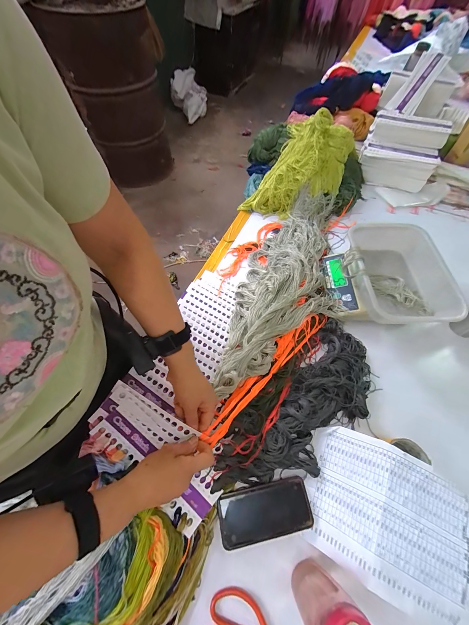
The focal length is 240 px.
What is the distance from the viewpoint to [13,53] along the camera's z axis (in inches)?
6.02

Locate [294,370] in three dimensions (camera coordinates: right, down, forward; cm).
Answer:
(14.2, 13.7, 57.5)

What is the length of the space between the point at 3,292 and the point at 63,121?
14.7 cm

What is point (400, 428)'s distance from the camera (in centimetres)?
54.2

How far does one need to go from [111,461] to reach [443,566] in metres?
0.544

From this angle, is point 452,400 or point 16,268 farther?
point 452,400

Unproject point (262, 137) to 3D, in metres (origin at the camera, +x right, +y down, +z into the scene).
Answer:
(0.096, -0.593, 0.826)

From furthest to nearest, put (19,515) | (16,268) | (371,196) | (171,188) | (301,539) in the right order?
(171,188) > (371,196) > (301,539) > (19,515) > (16,268)

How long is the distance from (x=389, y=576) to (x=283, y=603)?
177mm

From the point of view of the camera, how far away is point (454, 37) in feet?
3.983

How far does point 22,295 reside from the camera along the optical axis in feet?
0.589

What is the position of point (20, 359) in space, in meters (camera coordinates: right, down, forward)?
(-0.165, 0.037, 0.189)

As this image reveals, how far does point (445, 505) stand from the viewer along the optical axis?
0.412 meters

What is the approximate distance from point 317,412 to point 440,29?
1874 mm

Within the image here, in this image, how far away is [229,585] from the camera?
0.408 meters

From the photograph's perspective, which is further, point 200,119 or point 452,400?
point 200,119

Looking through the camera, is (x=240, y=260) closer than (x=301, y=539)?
No

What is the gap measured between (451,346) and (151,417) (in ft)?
2.444

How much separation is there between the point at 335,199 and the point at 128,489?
0.905m

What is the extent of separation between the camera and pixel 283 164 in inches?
30.66

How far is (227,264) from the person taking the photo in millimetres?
728

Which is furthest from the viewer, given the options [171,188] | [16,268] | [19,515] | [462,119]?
[171,188]

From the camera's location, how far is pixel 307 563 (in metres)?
0.404
